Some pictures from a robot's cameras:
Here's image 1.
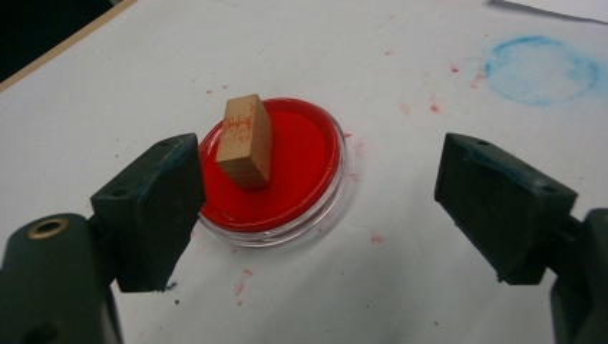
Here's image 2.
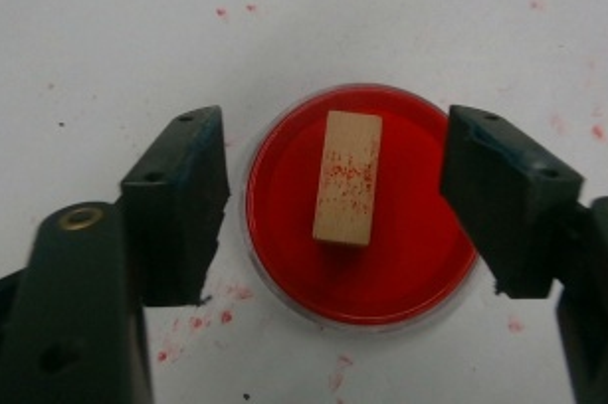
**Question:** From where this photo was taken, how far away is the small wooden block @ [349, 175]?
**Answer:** about 11 cm

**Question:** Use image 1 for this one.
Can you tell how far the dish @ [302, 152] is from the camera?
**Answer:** about 15 cm

